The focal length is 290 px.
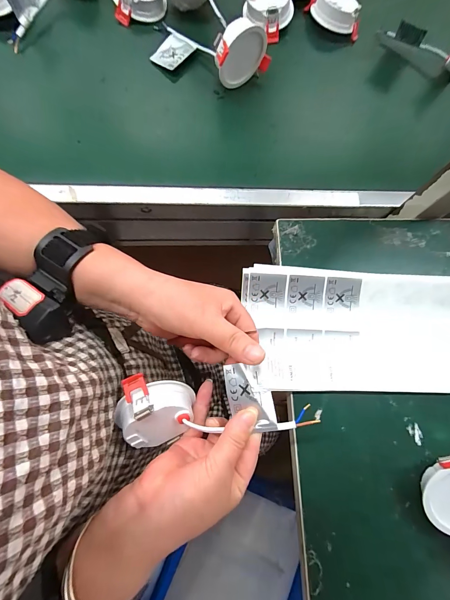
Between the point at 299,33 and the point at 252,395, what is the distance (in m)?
0.529

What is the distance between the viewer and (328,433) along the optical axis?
0.936ft

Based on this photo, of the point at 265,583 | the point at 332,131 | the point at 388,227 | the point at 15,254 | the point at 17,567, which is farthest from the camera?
the point at 265,583

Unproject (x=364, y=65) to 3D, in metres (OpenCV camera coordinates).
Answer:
(0.207, -0.339, 0.426)

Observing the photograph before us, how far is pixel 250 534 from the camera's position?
0.848m

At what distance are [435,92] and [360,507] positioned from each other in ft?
1.993

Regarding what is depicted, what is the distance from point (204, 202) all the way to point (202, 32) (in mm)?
247

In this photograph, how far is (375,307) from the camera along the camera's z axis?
1.017ft

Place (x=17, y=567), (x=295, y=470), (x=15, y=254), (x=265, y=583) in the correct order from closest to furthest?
(x=17, y=567) → (x=15, y=254) → (x=295, y=470) → (x=265, y=583)

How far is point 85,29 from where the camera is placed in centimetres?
43.3

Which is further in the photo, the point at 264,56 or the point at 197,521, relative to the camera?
the point at 264,56

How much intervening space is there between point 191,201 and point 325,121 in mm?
310

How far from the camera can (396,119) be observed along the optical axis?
0.483 meters

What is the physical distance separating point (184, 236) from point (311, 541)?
41.7cm

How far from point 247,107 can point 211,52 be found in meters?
0.090

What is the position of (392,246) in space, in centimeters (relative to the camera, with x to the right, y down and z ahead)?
(20.4, -6.3, 33.6)

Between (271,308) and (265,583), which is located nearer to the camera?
(271,308)

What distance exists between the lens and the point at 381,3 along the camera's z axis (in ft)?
1.567

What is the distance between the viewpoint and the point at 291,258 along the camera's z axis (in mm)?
328

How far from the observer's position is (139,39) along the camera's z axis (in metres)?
0.427

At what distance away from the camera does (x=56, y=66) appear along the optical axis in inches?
16.34

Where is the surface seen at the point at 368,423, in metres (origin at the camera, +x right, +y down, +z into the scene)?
(0.154, 0.132, 0.287)

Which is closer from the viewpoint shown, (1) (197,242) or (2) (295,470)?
(2) (295,470)
